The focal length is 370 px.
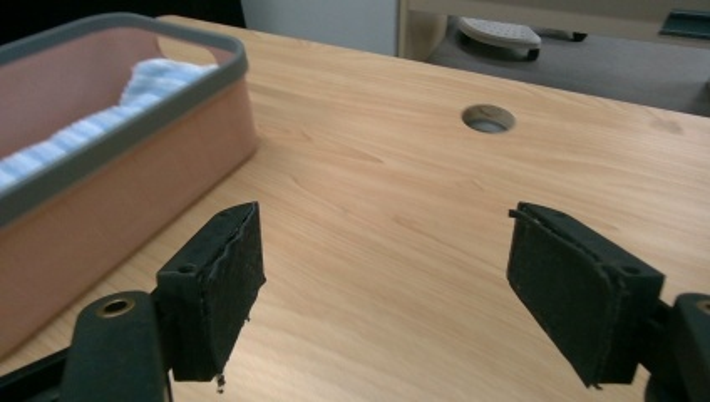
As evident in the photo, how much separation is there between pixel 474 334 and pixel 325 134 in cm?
21.4

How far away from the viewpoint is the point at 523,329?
200 millimetres

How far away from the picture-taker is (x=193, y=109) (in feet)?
0.788

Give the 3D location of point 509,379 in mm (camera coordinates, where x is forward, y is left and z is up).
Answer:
(183, -79, -90)

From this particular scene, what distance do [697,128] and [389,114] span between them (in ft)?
0.898

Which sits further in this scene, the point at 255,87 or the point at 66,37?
the point at 255,87

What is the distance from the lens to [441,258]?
23.6 cm

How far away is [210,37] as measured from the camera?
0.960ft

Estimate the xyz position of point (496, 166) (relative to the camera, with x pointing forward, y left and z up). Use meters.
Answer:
(0.296, -0.116, 0.028)

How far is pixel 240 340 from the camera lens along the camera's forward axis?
0.203 metres

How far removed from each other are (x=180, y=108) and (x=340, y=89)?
7.94 inches

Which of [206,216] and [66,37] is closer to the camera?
[206,216]

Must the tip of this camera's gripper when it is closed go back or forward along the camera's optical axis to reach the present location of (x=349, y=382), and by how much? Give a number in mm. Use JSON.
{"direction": "forward", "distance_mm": 73}

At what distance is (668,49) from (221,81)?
7.064 ft

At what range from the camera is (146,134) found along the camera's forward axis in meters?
0.217

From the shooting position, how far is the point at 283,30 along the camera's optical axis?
156.3 centimetres

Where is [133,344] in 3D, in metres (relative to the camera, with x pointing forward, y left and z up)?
(0.053, 0.033, -0.021)

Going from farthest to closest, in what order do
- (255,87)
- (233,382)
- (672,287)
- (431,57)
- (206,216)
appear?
(431,57), (255,87), (206,216), (672,287), (233,382)

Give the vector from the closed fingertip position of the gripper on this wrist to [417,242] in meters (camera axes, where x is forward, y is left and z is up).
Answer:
(0.134, -0.034, -0.021)

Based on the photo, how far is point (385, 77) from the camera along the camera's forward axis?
410 mm

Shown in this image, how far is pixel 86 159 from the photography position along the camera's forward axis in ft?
0.626

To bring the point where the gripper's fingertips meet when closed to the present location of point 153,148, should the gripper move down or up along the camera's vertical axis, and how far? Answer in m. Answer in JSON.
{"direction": "up", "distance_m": 0.039}

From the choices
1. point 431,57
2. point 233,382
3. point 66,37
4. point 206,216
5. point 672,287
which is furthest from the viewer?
point 431,57

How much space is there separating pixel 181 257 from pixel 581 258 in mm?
78

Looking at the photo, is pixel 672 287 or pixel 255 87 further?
pixel 255 87

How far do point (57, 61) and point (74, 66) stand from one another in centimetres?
1.3

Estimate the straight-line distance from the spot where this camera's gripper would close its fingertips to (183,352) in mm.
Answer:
64
